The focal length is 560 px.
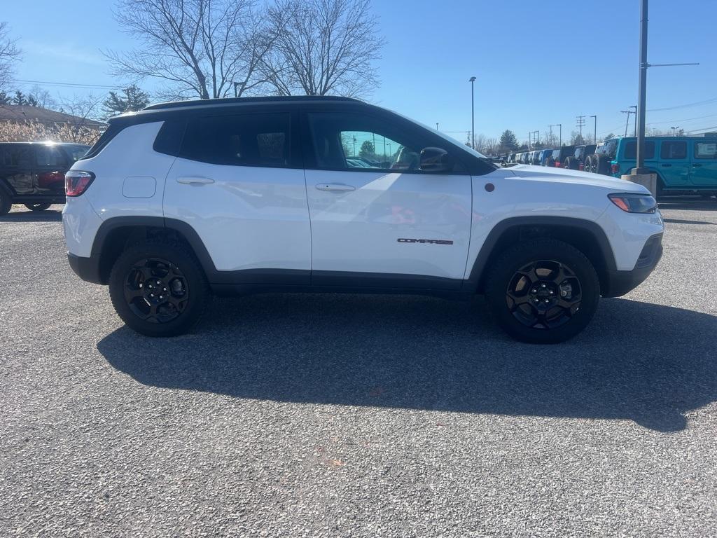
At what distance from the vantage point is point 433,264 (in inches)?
168

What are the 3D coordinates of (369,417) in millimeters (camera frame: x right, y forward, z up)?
(62, 3236, -855)

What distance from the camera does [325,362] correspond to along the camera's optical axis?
4043 millimetres

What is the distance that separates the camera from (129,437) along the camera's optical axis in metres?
3.03

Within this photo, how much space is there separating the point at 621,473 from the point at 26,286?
6.32m

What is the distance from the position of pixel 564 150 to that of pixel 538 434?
93.4 ft

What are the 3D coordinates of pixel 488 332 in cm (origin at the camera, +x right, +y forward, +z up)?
(107, 464, -52)

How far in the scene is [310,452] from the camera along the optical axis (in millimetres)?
2867

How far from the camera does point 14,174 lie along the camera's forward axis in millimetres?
13367

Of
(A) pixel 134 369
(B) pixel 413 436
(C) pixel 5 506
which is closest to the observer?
(C) pixel 5 506

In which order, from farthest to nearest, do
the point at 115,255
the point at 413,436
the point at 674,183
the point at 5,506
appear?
1. the point at 674,183
2. the point at 115,255
3. the point at 413,436
4. the point at 5,506

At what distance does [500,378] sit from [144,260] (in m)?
2.83

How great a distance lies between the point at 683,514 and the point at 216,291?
3.39 meters

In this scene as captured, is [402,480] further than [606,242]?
No

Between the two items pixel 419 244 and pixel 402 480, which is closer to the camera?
pixel 402 480

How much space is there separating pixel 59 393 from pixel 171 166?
1.84 metres

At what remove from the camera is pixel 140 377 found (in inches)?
150

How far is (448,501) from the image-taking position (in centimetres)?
247

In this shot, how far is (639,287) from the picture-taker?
6250 millimetres

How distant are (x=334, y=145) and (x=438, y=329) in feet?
5.69

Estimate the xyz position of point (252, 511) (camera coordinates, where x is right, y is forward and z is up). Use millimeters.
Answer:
(-453, 2406, -1037)

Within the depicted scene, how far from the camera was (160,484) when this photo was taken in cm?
261
